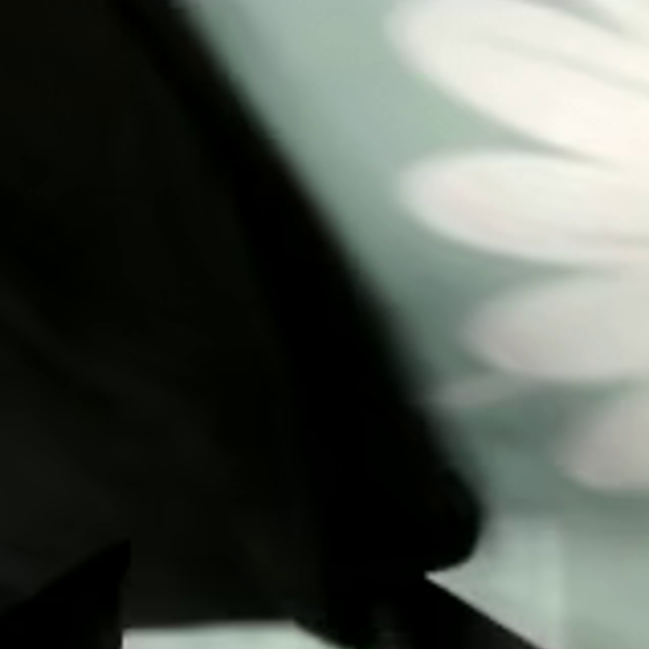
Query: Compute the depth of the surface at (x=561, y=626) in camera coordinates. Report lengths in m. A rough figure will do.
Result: 0.18 metres
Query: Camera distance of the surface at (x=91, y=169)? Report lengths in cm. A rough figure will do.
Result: 15 centimetres
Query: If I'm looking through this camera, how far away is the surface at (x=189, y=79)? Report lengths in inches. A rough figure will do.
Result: 5 inches
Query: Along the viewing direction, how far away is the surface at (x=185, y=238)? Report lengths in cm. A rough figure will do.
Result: 15 centimetres
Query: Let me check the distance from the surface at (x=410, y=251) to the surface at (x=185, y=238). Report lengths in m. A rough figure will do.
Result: 0.04 metres
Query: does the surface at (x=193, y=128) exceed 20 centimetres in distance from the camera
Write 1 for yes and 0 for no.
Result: 0
